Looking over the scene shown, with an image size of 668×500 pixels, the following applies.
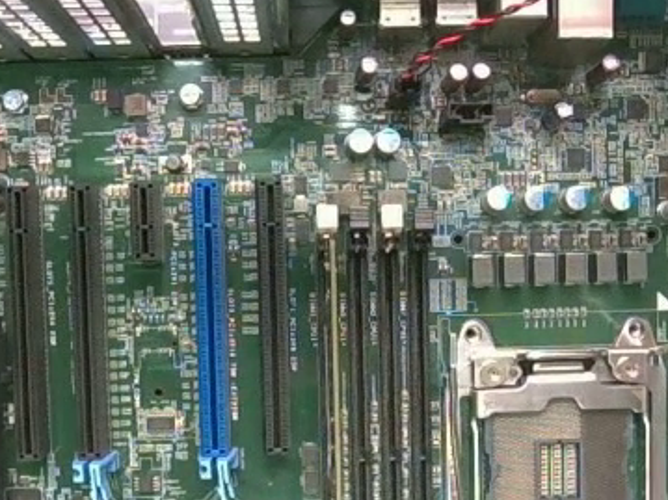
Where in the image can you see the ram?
(332, 374)

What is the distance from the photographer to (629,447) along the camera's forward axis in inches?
9.77

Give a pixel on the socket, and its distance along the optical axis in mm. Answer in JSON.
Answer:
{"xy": [559, 454], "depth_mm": 247}

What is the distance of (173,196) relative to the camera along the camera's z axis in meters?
0.248

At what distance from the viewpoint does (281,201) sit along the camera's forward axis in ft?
0.794

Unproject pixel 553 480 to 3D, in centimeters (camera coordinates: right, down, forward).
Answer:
(7.5, 7.9, 24.7)

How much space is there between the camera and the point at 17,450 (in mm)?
232

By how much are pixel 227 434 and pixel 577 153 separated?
0.152 meters

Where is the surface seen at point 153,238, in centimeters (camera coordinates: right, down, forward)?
(-5.9, -0.3, 23.9)

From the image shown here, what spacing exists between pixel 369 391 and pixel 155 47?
0.438 feet

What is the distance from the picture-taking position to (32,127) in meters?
0.247

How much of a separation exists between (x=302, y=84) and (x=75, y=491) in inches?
6.25

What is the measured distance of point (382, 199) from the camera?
0.243 metres

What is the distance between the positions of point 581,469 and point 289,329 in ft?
0.364

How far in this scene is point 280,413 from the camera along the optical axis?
240mm

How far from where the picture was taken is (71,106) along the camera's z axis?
248mm
